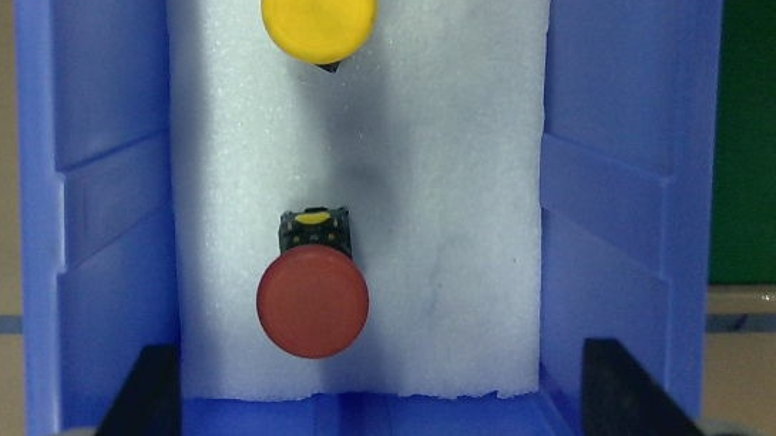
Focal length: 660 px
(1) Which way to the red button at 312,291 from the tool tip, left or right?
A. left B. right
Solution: A.
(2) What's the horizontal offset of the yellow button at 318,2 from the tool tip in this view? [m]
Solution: Left 0.015 m
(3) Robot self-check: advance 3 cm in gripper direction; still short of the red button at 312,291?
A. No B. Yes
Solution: B.
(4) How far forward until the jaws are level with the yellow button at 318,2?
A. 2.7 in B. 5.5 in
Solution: A.
